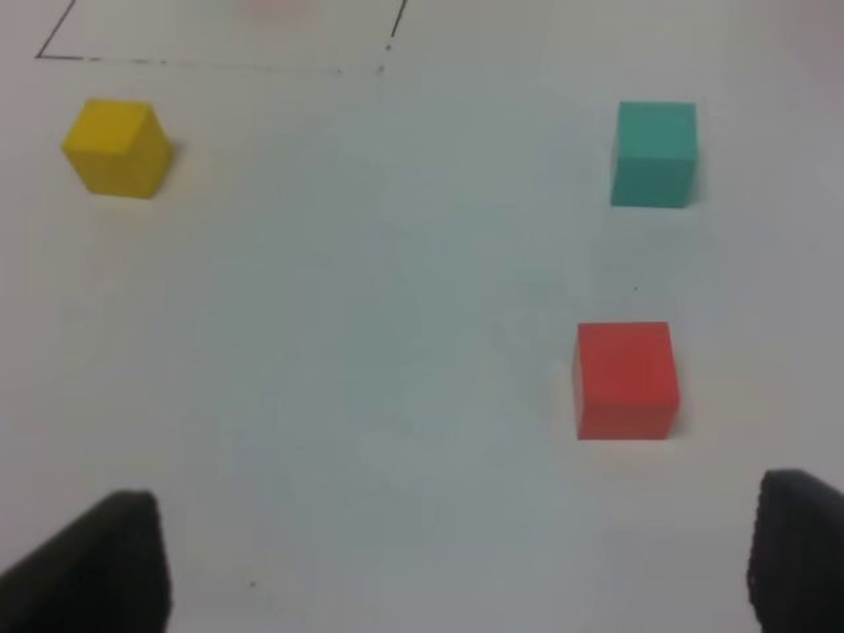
### Can you tell me whether the red block or the yellow cube @ (119, 150) is closer to the camera?
red block

### How wide is the yellow cube @ (119, 150), for grasping purposes (cm)? Digits only.
6.1

### Estimate depth: the teal-green cube @ (654, 168). Give it in cm. Digits only.
43.2

